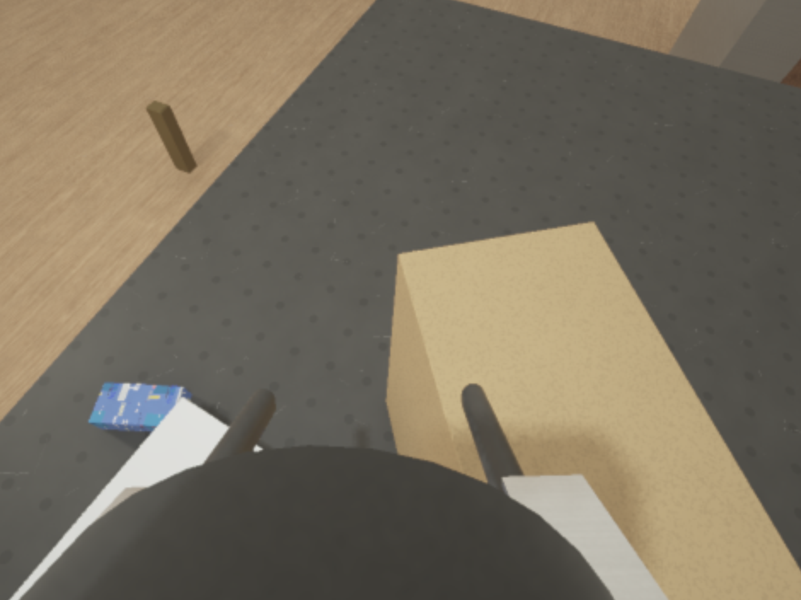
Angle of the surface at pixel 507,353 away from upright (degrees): 90 deg
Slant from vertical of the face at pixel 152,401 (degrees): 90 deg
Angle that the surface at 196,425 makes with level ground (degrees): 0 deg
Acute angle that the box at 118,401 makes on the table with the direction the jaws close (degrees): 4 deg
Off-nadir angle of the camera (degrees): 30 deg
